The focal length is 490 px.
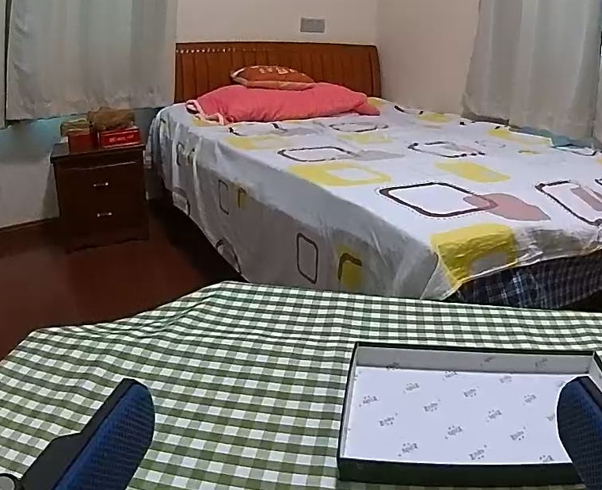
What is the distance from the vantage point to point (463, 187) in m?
1.208

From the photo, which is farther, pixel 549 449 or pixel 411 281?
pixel 411 281

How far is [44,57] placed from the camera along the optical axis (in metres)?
2.093

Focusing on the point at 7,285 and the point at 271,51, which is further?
the point at 271,51

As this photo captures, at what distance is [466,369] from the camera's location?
60.5 cm

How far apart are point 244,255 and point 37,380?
3.415ft

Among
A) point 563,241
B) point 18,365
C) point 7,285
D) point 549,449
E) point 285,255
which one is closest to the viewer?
point 549,449

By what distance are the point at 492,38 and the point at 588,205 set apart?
1349 mm

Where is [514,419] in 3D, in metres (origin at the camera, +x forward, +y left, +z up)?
(0.511, -0.247, -0.207)

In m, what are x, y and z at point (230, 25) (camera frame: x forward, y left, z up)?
(2.661, 0.437, 1.280)

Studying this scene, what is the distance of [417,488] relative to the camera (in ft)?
1.412

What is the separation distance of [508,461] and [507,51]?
2238 mm

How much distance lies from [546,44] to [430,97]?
960mm

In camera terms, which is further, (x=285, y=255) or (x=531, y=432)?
(x=285, y=255)

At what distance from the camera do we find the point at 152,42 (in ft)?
7.746

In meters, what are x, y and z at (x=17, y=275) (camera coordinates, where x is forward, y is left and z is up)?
(2.021, 1.338, -0.139)

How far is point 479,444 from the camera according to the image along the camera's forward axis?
47.9 cm

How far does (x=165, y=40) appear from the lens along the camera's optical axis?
2.379 meters

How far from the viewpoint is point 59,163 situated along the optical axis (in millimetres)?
2091

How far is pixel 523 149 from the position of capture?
1.791 meters

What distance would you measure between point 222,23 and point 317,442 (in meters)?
2.651

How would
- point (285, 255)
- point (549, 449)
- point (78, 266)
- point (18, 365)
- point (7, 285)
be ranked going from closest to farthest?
point (549, 449) → point (18, 365) → point (285, 255) → point (7, 285) → point (78, 266)

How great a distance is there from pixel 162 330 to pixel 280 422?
0.896ft
